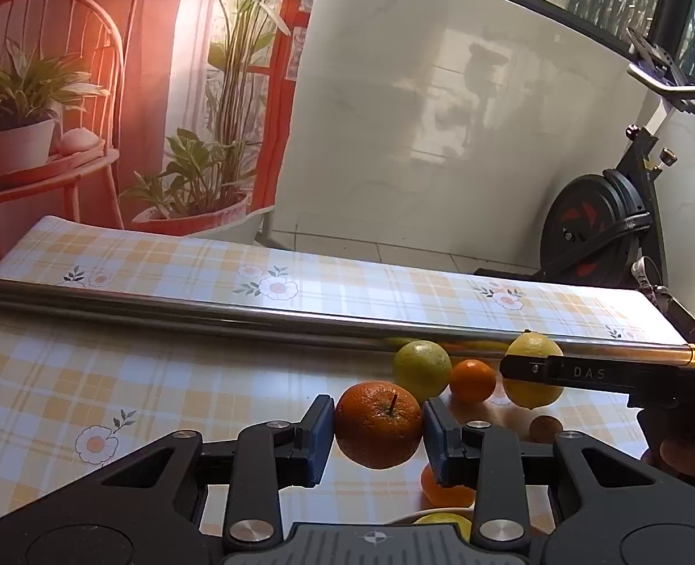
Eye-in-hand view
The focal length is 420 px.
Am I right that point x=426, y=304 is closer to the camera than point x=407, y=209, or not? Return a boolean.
True

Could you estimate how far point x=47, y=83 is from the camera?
55.8 centimetres.

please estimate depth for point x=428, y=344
33.0 centimetres.

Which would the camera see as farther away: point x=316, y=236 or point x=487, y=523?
Point x=316, y=236.

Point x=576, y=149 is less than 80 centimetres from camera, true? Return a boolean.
False

